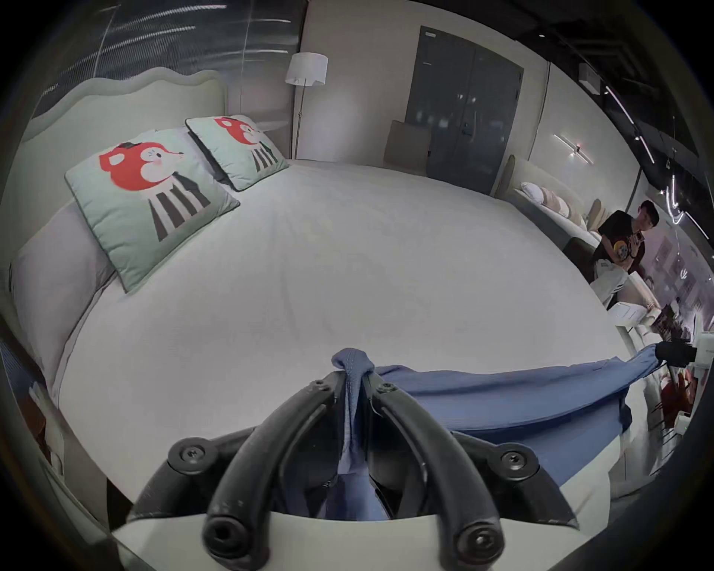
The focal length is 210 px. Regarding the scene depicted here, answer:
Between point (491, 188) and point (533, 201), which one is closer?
point (533, 201)

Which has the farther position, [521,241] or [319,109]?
[319,109]

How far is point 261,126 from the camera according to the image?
4.644 ft

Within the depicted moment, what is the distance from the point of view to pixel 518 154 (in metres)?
2.011

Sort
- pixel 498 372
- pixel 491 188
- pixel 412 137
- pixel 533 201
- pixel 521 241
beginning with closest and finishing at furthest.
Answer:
pixel 498 372 → pixel 521 241 → pixel 412 137 → pixel 533 201 → pixel 491 188

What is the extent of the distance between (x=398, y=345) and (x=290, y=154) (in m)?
2.644

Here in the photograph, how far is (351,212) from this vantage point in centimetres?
57.8

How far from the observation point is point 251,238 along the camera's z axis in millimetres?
430

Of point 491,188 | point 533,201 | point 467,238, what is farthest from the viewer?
point 491,188

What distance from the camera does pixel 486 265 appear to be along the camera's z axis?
47.2cm

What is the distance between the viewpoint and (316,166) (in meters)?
0.985

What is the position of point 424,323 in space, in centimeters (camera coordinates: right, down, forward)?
(10.5, 6.0, 32.0)

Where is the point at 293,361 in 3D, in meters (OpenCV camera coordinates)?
(-0.080, 0.096, 0.248)

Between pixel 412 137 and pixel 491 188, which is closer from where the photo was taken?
pixel 412 137

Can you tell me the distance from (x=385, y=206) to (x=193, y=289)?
1.884 feet

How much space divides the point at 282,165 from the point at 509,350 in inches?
43.20

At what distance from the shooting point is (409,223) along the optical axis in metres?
0.575

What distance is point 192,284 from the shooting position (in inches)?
12.20

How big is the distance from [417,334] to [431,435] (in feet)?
0.837

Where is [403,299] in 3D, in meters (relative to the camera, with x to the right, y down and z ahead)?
(0.077, 0.024, 0.352)

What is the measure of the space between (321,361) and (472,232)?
60.7 cm

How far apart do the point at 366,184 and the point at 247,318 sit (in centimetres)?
72.8

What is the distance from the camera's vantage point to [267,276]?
35.0 cm
